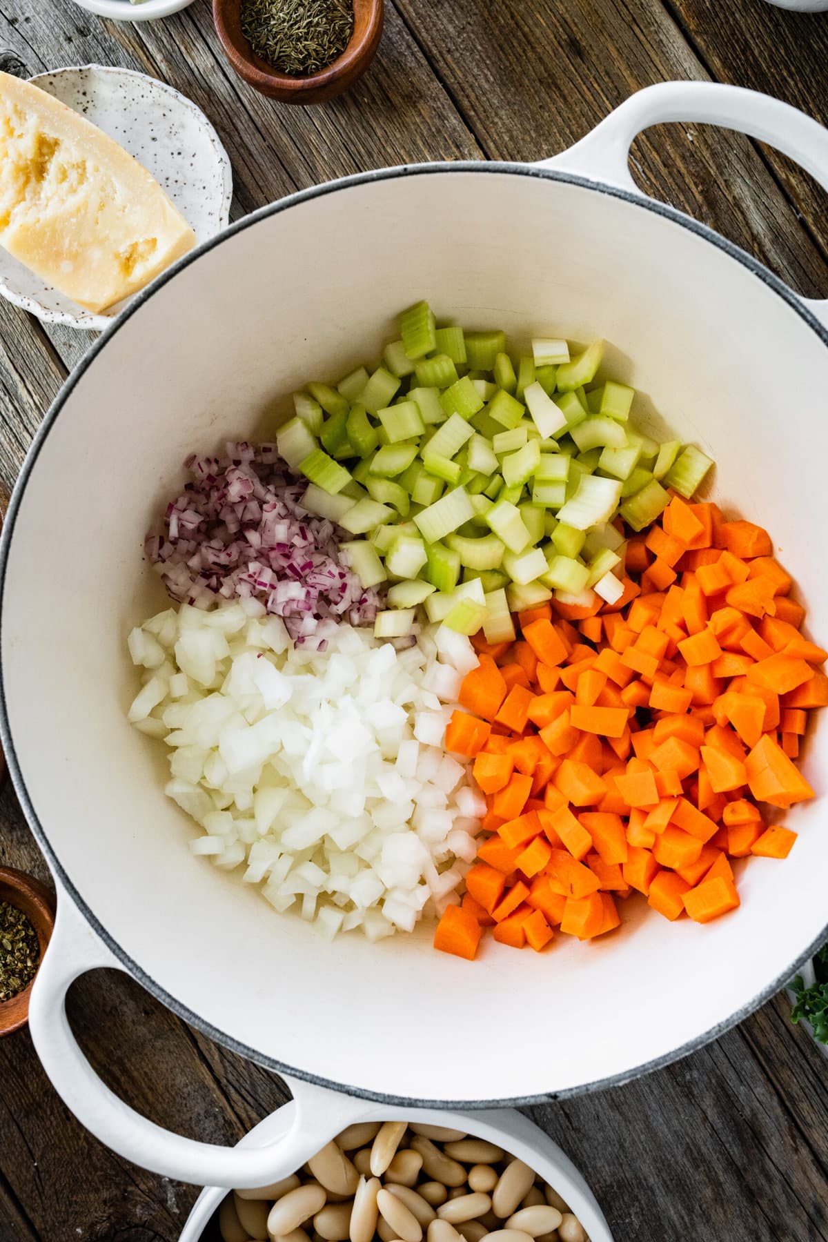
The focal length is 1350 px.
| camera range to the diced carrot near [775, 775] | 0.44 m. |
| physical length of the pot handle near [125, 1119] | 0.09 m. |
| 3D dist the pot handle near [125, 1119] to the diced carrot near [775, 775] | 0.23 m. |
